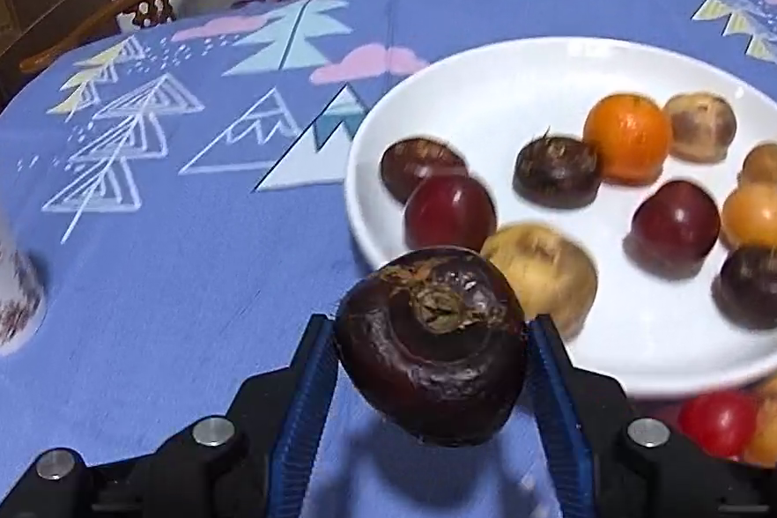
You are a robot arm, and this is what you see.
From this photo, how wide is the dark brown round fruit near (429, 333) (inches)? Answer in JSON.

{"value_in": 1.5}

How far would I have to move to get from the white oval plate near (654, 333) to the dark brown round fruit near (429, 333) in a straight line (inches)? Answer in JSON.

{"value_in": 5.2}

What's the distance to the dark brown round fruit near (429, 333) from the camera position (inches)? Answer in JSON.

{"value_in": 4.3}

